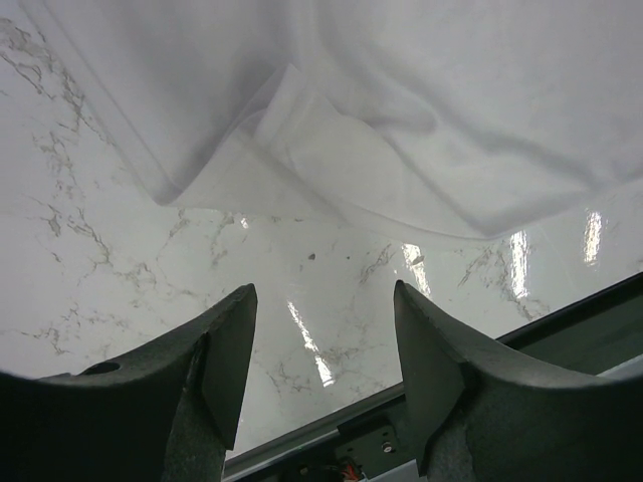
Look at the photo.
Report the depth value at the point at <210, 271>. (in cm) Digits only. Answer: 26.4
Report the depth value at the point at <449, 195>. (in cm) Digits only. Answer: 28.2
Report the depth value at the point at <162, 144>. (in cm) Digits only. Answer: 21.4
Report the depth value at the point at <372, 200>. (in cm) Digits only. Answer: 24.2
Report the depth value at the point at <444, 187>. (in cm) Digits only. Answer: 27.7
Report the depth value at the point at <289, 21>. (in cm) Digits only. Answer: 19.9
